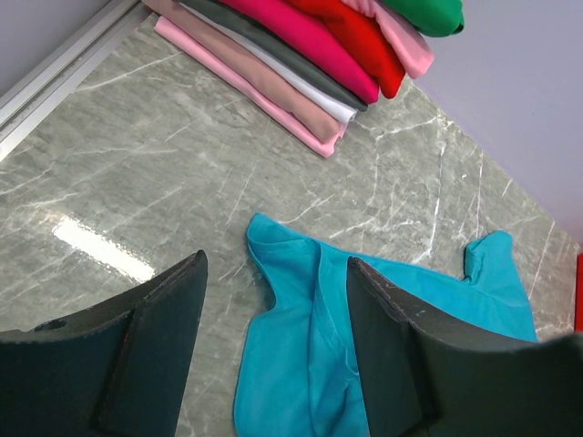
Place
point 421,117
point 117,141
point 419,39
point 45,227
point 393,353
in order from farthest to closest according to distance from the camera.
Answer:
point 421,117
point 419,39
point 117,141
point 45,227
point 393,353

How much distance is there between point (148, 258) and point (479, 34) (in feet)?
1.73

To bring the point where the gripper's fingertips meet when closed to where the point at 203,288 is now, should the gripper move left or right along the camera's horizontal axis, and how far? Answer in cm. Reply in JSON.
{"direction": "left", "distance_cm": 3.0}

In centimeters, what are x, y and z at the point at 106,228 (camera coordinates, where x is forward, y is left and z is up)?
(32.2, 16.7, -0.7)

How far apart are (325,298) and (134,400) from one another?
0.33m

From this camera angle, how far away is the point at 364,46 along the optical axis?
1.196 ft

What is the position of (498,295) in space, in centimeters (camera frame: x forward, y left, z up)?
(57.1, -33.7, -12.1)

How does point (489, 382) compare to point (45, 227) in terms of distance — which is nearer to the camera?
point (489, 382)

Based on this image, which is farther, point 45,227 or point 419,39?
point 419,39

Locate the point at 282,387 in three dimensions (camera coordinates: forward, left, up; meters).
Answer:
(0.365, 0.008, -0.172)

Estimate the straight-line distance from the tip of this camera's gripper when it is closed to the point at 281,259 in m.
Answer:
0.23

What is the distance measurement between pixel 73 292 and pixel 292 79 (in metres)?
0.30

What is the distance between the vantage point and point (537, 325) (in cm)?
61.5

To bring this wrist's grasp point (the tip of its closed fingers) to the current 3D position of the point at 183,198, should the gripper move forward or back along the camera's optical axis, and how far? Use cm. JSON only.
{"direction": "forward", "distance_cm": 21.4}

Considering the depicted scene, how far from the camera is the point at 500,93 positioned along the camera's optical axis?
1.824 ft

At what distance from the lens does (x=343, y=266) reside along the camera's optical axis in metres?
0.42

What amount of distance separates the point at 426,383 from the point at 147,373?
0.07m

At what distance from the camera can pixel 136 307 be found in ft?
0.29

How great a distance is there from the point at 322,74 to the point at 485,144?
0.41 metres

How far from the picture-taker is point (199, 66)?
0.41 m

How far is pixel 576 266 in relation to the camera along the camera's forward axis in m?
0.73

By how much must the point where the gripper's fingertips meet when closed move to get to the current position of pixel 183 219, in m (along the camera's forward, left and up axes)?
(0.209, 0.101, 0.019)

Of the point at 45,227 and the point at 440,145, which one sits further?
the point at 440,145

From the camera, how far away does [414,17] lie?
34.1 cm

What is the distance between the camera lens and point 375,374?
0.328 ft

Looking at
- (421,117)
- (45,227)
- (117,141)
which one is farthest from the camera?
(421,117)
